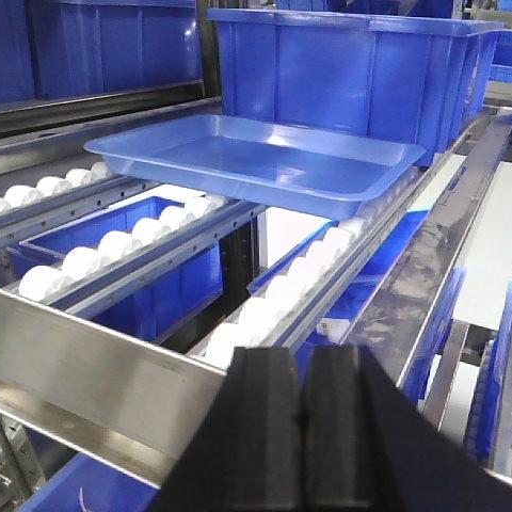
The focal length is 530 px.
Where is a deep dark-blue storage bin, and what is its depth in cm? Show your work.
Pixel: (97, 47)
Edge pixels: (35, 50), (196, 34)
Apparent span = sqrt((196 - 35)**2 + (50 - 34)**2) = 162 px
Physical span ~ 26.6 cm
Depth = focal length * physical span / apparent span = 530 * 26.6 / 162 = 87.0 cm
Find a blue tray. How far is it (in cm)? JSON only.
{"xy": [313, 171], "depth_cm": 62.9}
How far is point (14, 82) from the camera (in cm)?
80.7
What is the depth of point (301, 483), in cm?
7.4
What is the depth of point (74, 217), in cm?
54.4
